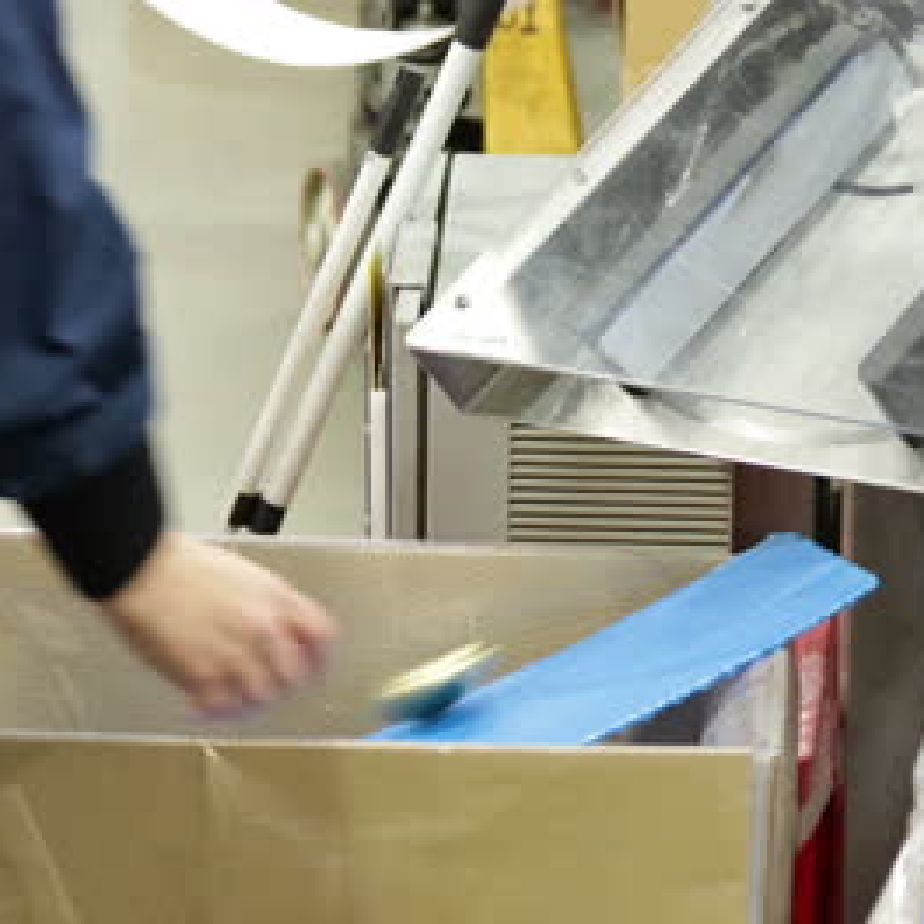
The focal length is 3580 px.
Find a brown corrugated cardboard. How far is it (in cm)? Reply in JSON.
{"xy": [85, 670], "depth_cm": 237.3}
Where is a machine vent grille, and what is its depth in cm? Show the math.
Position in the image: (614, 495)
Edges: (509, 481), (729, 509)
Apparent size = √((729 − 509)² + (509 − 481)²) = 222 px
True size ≈ 16.1 cm
Depth = focal length × true size ÷ apparent size = 3580 × 16.1 ÷ 222 = 259.6 cm
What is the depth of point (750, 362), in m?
2.385
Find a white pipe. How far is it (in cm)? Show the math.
Position in the image: (362, 274)
Edges: (271, 505), (467, 47)
Apparent size = √((467 − 271)² + (505 − 47)²) = 498 px
True size ≈ 38.6 cm
Depth = focal length × true size ÷ apparent size = 3580 × 38.6 ÷ 498 = 277.5 cm
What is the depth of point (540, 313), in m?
2.408
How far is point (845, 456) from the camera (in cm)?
229.2
